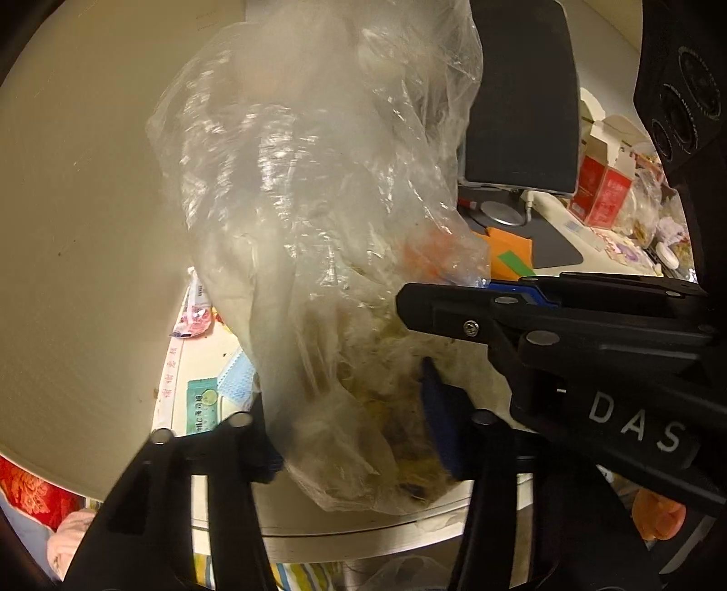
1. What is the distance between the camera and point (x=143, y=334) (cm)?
15.1 cm.
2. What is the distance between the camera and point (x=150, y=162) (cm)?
15.1 cm.
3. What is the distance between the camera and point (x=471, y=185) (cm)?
25.7 cm.
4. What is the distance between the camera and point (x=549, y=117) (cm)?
23.3 cm.
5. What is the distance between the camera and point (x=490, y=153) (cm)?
24.4 cm.
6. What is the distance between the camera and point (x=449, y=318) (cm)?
9.1 cm.
